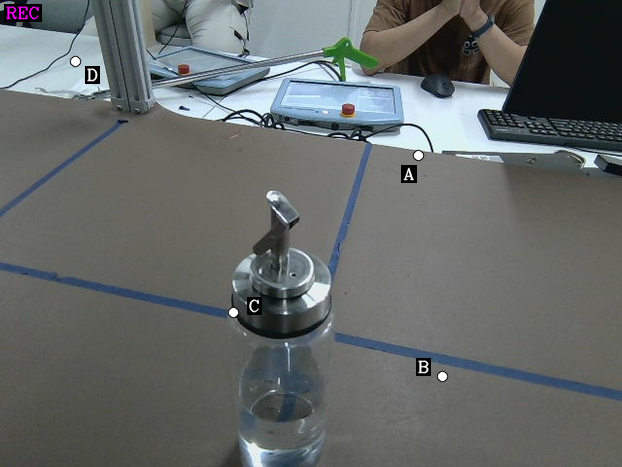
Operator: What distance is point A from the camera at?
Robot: about 70 cm
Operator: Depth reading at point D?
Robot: about 125 cm
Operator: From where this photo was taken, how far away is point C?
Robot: about 23 cm
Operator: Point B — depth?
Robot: about 38 cm
